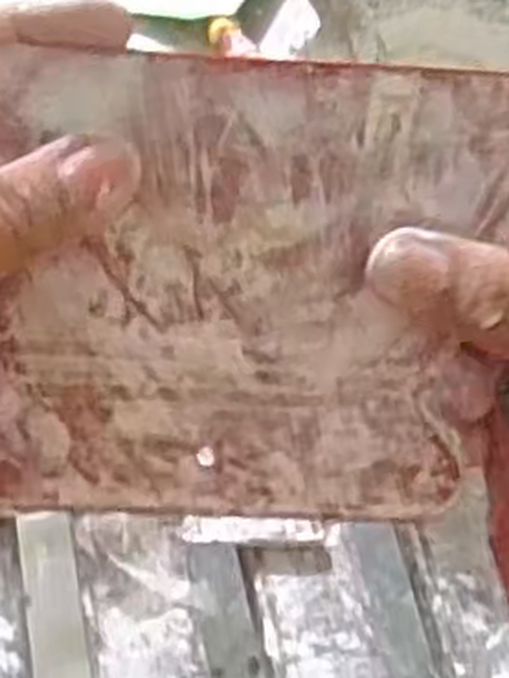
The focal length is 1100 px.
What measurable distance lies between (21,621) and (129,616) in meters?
0.065

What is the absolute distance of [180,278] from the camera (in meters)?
0.283

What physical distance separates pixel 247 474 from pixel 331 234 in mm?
67

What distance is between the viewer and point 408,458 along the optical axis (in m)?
0.299

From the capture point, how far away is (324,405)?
294 millimetres

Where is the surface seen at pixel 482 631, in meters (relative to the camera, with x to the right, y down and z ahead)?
(0.137, 0.175, 0.686)

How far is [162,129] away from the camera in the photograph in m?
0.275

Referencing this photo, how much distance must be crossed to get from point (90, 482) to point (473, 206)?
0.123 metres

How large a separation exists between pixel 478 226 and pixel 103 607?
457mm

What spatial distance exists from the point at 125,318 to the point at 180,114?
54 millimetres

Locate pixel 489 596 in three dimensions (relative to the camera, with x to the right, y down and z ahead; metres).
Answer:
(0.144, 0.157, 0.697)

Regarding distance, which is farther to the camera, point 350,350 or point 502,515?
point 502,515

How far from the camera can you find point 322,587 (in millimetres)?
694

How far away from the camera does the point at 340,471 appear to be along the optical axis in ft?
0.976

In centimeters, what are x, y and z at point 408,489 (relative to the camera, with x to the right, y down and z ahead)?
(4.1, 4.0, 30.0)

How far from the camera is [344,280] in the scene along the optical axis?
288 mm

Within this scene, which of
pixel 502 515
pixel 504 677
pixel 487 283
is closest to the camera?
pixel 487 283

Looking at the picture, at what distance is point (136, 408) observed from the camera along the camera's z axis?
11.34 inches

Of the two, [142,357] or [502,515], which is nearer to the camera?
[142,357]

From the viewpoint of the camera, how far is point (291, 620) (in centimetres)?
68.3

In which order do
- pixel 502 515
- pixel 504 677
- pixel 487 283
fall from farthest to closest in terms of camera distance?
pixel 504 677, pixel 502 515, pixel 487 283

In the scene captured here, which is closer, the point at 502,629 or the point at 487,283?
the point at 487,283

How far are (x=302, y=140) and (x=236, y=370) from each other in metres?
0.062
